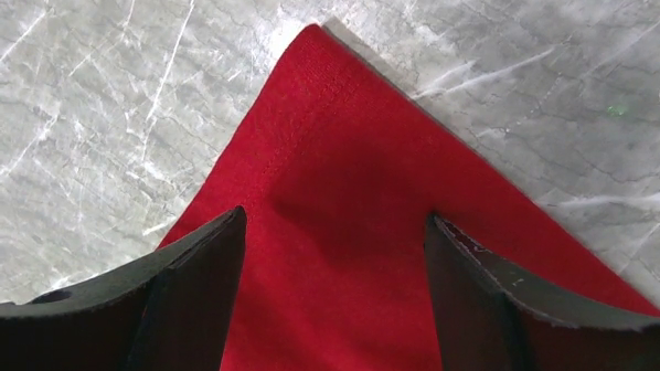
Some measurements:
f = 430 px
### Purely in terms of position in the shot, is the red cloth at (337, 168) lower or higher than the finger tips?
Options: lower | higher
higher

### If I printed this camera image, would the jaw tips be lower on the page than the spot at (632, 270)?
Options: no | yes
no

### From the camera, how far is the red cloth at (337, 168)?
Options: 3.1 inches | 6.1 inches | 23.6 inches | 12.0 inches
6.1 inches

